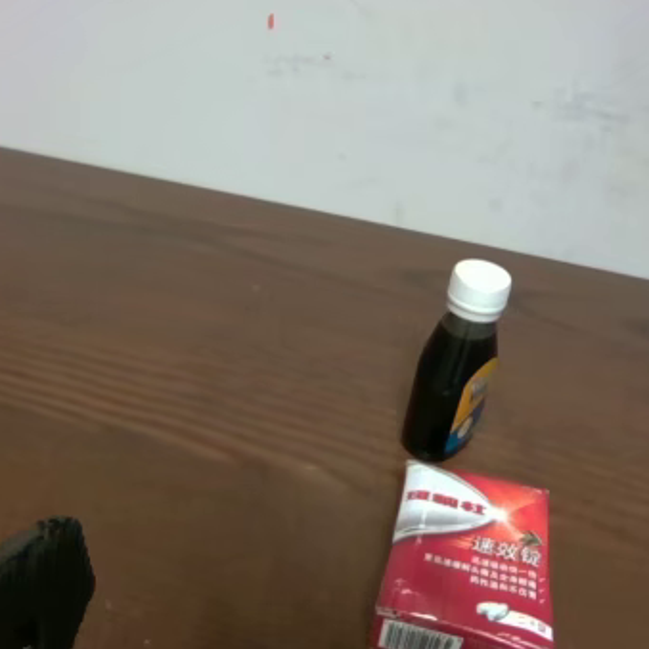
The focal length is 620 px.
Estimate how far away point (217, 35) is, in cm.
54.2
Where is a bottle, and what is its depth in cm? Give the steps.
Position in the image: (456, 364)
Edge pixels: (423, 351), (493, 372)
Apparent size = sqrt((493 - 423)^2 + (372 - 351)^2) = 73 px
True size ≈ 3.8 cm
Depth = focal length * true size / apparent size = 620 * 3.8 / 73 = 32.3 cm
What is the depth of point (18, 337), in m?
0.391
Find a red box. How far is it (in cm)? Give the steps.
Position in the image: (466, 604)
Edge pixels: (391, 554), (550, 589)
Apparent size = sqrt((550 - 391)^2 + (589 - 554)^2) = 163 px
True size ≈ 6.5 cm
Depth = focal length * true size / apparent size = 620 * 6.5 / 163 = 24.7 cm
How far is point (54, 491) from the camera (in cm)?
29.6
